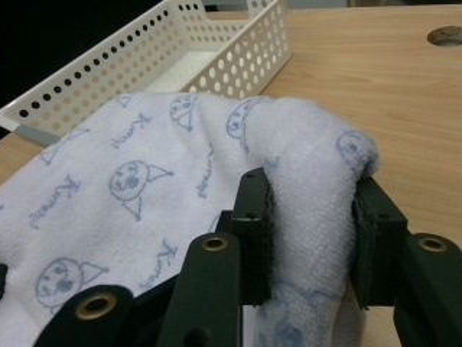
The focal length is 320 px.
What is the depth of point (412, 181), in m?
0.245
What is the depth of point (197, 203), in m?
0.127
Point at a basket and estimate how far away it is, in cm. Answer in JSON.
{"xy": [176, 52], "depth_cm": 49.0}
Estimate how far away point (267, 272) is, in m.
0.083
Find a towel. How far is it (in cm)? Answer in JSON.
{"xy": [93, 220], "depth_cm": 13.1}
